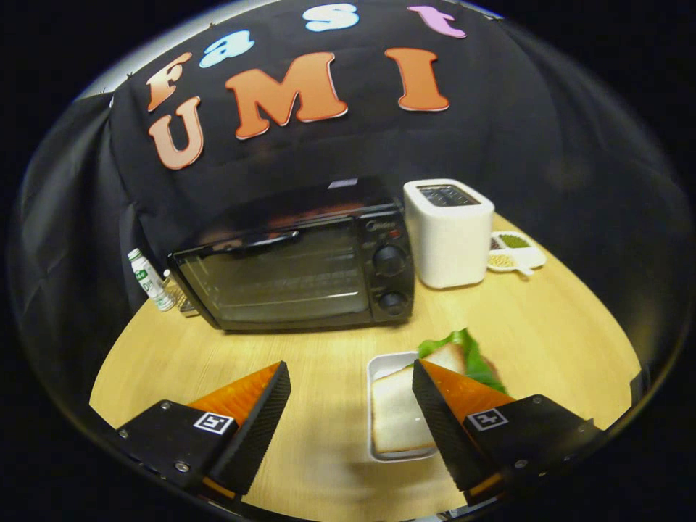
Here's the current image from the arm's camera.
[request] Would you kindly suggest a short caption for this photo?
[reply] Gripper over a tabletop kitchen setup
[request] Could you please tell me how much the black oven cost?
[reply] The photo can't show that.
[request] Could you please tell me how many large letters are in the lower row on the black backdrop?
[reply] There are three large letters in the lower row.
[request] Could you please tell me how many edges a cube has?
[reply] Twelve edges
[request] I want to know how far the sandwich near [394, 413] is from the camera. Report lengths in centimetres. Answer in JSON.
[reply] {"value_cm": 16.8}
[request] How much more distant than the oven near [296, 261] is the small bottle near [150, 279]? Report lengths in centimetres. Answer in JSON.
[reply] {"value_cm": 14.9}
